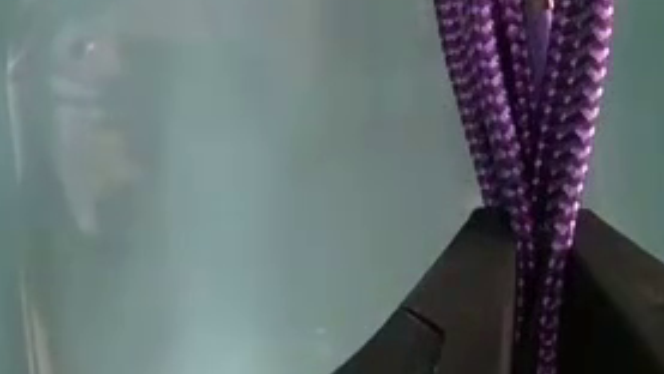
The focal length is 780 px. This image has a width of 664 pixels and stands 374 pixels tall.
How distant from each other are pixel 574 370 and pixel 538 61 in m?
0.038

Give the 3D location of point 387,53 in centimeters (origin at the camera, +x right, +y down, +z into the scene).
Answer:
(1.1, -2.6, 14.9)

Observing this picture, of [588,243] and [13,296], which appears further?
[13,296]

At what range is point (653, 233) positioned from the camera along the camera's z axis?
14.7 centimetres

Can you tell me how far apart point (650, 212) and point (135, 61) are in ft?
0.329

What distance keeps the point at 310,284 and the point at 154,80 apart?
0.047 m

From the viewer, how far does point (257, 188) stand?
0.490ft

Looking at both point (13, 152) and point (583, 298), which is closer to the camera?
point (583, 298)

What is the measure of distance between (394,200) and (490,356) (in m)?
0.089

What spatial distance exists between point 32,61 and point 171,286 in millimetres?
46

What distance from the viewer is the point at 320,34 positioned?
147mm

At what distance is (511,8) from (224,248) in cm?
7.6

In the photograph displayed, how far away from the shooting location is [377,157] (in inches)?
5.98

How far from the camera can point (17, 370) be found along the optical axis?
0.480 ft

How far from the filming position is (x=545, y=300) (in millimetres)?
92

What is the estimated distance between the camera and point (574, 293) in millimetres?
86

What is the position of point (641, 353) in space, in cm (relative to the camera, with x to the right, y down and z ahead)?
(2.7, 1.5, 6.5)

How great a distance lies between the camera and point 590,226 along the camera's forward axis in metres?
0.094

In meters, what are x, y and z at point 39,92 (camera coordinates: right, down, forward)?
(-0.049, -0.017, 0.142)

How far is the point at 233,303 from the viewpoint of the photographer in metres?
0.151
